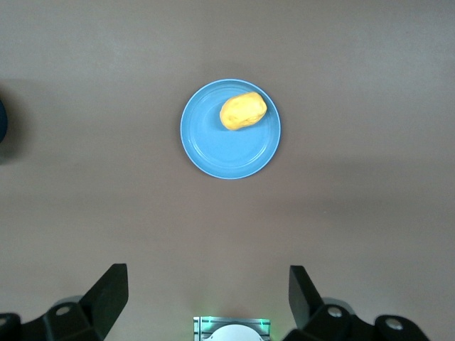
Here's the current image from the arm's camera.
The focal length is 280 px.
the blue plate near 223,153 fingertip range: 16.5 in
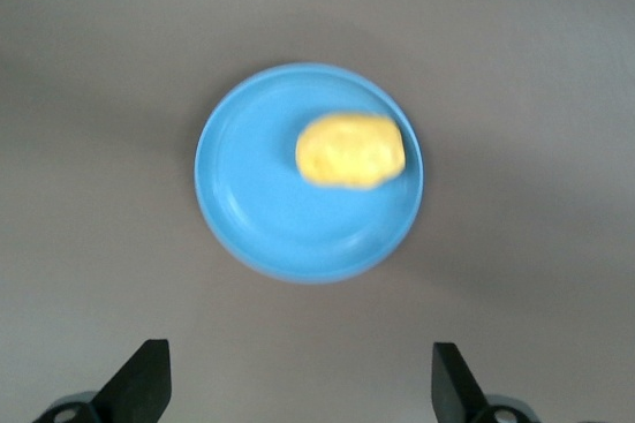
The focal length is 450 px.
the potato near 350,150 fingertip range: 8.1 in
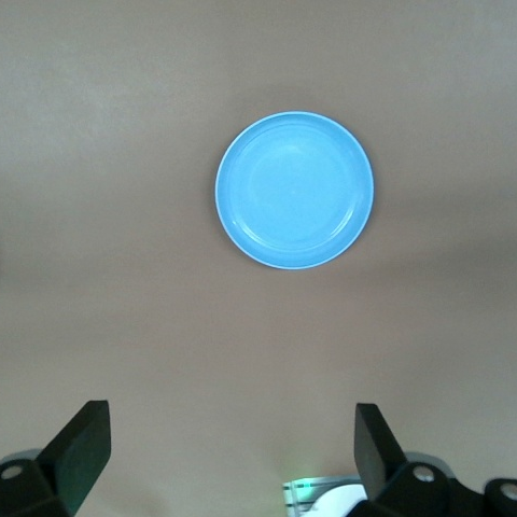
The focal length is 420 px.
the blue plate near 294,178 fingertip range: 15.9 in
